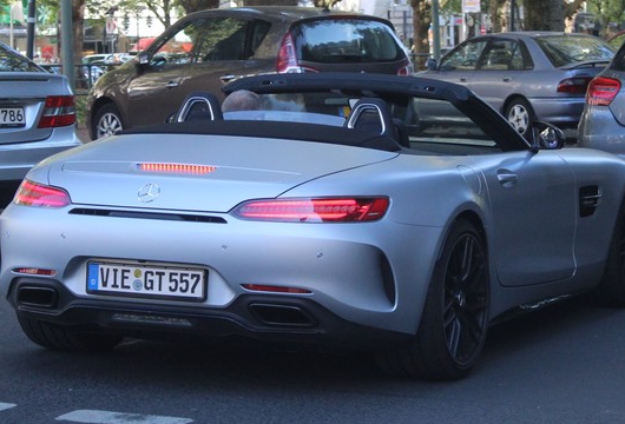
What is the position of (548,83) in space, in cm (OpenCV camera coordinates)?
(308, -168, 1990)

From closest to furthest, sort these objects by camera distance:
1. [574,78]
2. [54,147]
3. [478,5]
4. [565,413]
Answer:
1. [565,413]
2. [54,147]
3. [574,78]
4. [478,5]

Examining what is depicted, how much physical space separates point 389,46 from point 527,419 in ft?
36.1

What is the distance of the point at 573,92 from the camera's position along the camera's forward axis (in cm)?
1967

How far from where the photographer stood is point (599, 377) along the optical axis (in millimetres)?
6599

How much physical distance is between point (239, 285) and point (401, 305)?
25.6 inches

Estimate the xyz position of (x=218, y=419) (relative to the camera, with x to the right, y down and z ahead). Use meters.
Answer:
(-0.35, 0.78, 5.72)

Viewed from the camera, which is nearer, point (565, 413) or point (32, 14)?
point (565, 413)

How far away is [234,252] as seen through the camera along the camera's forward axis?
579 cm

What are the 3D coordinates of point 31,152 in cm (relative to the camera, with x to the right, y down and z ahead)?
(-203, -43, 1105)

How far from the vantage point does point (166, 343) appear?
23.8ft

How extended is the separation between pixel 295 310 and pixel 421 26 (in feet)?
141

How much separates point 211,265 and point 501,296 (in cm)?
167

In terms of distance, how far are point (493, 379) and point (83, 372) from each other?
177 cm

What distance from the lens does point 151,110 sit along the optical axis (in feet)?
55.2

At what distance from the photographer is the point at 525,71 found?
20.4 meters

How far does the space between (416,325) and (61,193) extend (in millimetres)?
1530

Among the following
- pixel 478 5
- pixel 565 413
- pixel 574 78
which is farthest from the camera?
pixel 478 5

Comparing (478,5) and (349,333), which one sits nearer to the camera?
(349,333)

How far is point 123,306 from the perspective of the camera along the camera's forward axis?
5.99m

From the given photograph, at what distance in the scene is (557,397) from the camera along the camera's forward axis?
6.18 m

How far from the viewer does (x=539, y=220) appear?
7.29 meters

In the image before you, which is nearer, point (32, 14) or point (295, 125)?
point (295, 125)
